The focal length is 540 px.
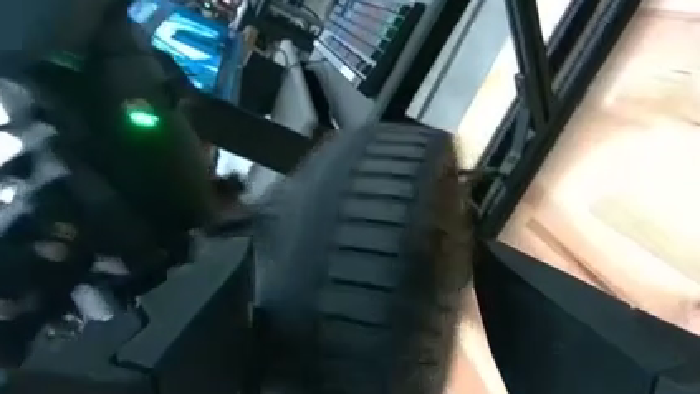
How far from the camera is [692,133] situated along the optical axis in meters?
0.376

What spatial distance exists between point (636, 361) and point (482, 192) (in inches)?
18.82

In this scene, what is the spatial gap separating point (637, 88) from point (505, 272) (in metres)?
0.405

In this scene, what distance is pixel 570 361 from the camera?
77 mm

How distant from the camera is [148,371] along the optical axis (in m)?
0.058

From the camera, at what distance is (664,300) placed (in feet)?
1.162

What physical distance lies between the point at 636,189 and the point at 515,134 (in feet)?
0.458

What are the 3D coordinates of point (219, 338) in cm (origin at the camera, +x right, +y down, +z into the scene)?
(-2.0, 2.1, 8.0)

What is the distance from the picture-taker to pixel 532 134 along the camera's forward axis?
50.8 centimetres

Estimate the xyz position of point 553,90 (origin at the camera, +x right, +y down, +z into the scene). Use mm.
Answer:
(187, -99, 502)

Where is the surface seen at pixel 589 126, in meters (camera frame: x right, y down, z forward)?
(0.202, -0.060, 0.462)

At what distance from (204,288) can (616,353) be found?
55mm

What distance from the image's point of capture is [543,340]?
0.272ft

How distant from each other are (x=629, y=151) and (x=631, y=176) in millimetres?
21

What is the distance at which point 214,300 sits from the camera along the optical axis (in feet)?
0.256

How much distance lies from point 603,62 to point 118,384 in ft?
1.670

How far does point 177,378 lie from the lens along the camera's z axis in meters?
0.065

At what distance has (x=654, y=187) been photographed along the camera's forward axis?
389 millimetres
